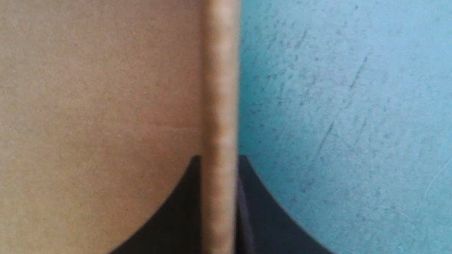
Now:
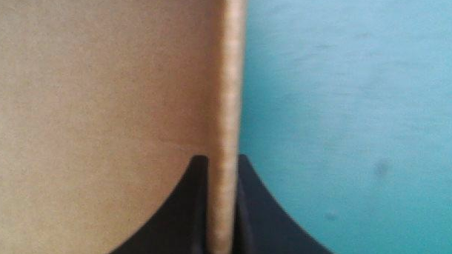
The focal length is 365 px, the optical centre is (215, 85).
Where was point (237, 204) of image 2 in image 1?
on the gripper
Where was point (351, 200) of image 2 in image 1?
out of view
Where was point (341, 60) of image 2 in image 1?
out of view
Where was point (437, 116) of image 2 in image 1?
out of view
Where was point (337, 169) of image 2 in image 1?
out of view
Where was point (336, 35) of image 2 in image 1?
out of view
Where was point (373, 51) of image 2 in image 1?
out of view
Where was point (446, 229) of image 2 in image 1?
out of view
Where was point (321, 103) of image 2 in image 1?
out of view
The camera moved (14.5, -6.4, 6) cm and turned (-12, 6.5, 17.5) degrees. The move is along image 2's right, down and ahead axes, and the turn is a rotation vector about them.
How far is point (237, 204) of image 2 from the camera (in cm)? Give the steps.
In image 1: it moves with the camera, so can't triangulate
Depth by eye: about 8.9 cm
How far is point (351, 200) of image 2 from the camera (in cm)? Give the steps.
In image 1: out of view, so can't triangulate
Depth by eye: about 21.1 cm
